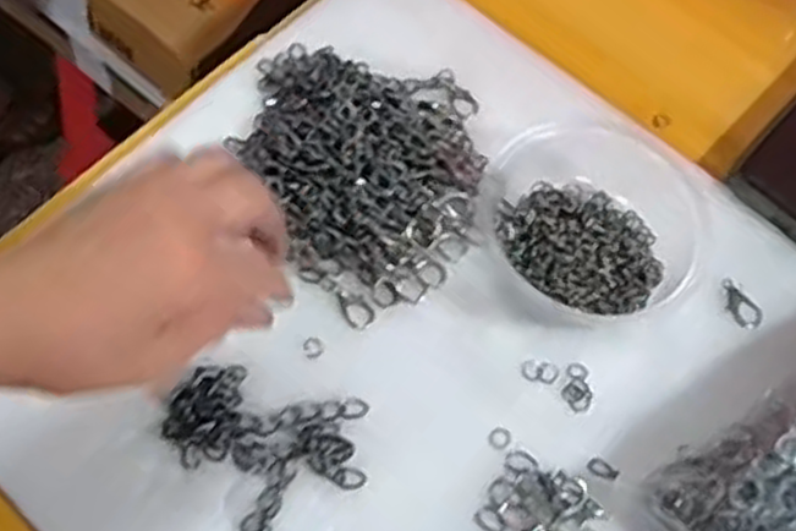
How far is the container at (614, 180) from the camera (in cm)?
50.6
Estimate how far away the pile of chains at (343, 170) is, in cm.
50.7
